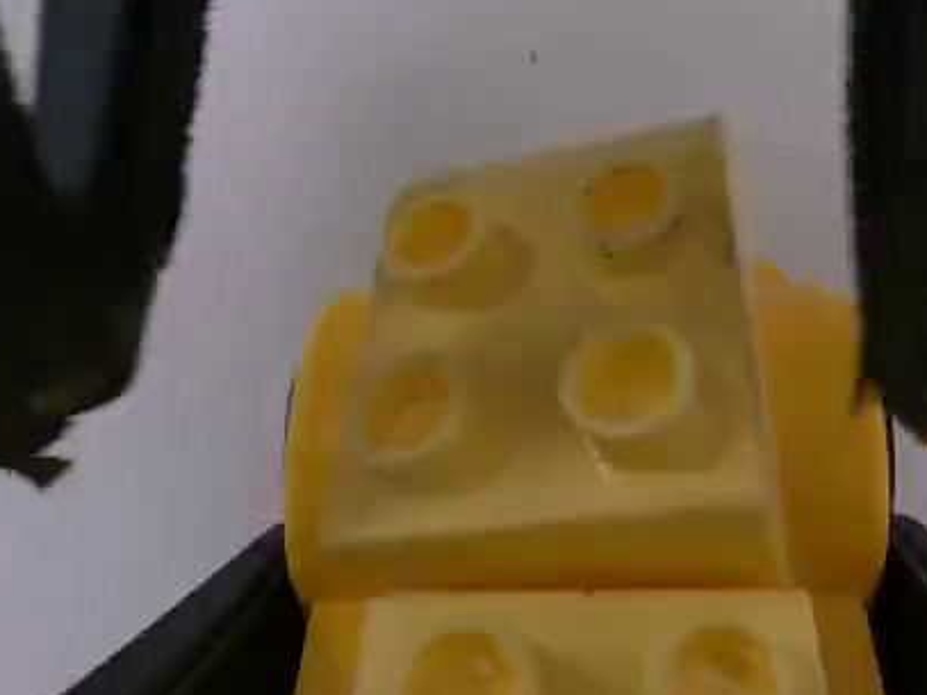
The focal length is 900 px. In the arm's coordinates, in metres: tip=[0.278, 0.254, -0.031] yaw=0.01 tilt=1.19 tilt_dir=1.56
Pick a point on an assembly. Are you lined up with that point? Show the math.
Assembly: pixel (554, 372)
Where the gripper would land, going straight down: (603, 570)
Offset right in the picture ≈ -0.004 m
Offset up in the picture ≈ 0.002 m
Picture right, in the arm's axes = (cos(yaw), sin(yaw)) = (cos(0.01), sin(0.01)) = (1.000, 0.010)
Picture up, in the arm's axes = (-sin(yaw), cos(yaw)) = (-0.010, 1.000)
Move = offset right × picture right + offset up × picture up = -0.004 × (1.000, 0.010) + 0.002 × (-0.010, 1.000) = (-0.004, 0.002) m
New position = tip + move = (0.278, 0.254) + (-0.004, 0.002) = (0.274, 0.256) m
Length of the move = √((-0.004)² + 0.002²) = 0.004 m
Lined up (within 0.02 m)? 0.004 < 0.02, so yes
